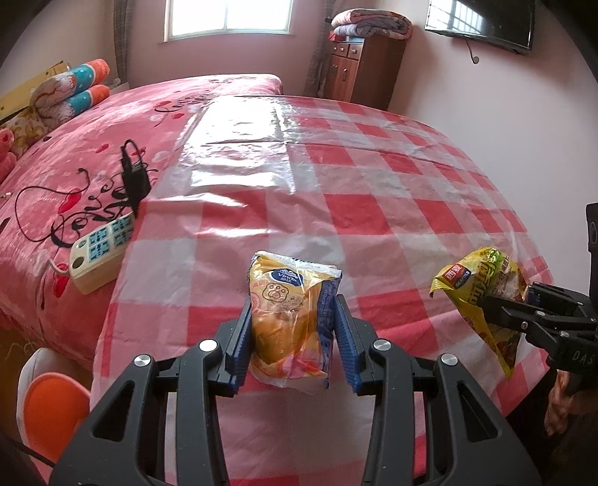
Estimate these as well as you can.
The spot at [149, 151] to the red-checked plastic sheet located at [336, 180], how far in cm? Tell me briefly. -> Roughly 47.3 cm.
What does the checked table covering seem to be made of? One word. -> Plastic
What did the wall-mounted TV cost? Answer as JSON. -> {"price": null, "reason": "can't tell from the photo"}
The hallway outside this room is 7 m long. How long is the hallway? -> 7 m long
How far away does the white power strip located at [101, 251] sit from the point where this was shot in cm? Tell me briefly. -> 21.0 cm.
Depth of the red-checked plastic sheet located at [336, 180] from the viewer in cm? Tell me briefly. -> Somewhere near 24.0 cm.
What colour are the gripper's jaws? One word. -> Black
